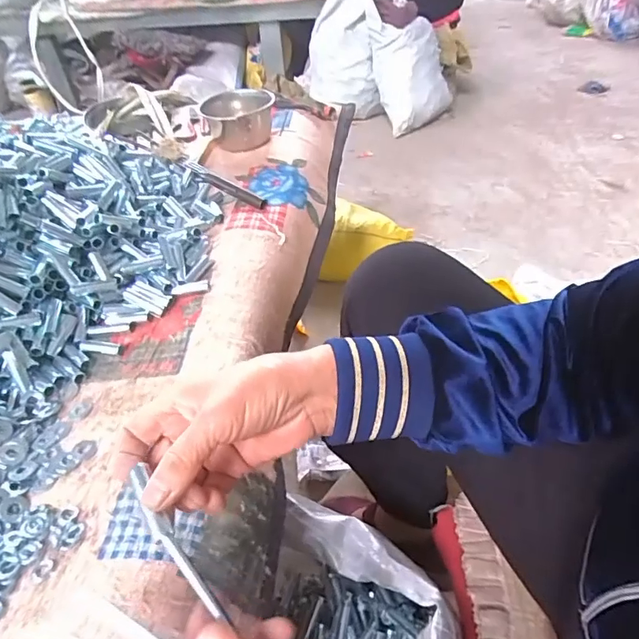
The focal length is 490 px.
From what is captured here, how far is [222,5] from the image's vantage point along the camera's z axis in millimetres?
2136

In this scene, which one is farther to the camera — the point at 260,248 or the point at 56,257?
the point at 260,248

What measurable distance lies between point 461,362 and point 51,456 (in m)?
0.32

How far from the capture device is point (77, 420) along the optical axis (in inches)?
16.07

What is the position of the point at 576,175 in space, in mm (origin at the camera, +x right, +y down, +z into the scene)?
(942, -528, 1783)

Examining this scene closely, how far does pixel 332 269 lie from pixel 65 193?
86.6 centimetres

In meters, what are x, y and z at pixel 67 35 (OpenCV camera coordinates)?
(-1.178, -1.326, 2.272)

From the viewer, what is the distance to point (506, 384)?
0.32 meters

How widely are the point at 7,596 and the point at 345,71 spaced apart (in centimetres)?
224.8

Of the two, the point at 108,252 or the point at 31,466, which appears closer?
the point at 31,466

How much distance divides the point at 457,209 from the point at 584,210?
409 millimetres

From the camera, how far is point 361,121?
2249mm

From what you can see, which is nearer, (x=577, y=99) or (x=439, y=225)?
(x=439, y=225)

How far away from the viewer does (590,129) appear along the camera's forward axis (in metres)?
2.08

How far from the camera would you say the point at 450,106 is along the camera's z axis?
2.27m

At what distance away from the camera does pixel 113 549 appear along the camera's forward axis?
31.7cm

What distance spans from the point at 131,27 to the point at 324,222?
2.22 m

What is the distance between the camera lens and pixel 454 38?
7.800 ft

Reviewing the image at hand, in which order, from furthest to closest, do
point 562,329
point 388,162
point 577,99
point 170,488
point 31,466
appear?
point 577,99 > point 388,162 > point 31,466 > point 562,329 > point 170,488

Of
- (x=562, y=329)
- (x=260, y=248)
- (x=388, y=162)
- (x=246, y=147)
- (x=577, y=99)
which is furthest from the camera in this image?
(x=577, y=99)

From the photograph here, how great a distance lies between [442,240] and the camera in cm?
152.4

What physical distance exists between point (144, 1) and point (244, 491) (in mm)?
2568

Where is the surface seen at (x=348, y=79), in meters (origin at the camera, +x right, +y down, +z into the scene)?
(0.129, -1.073, 2.172)
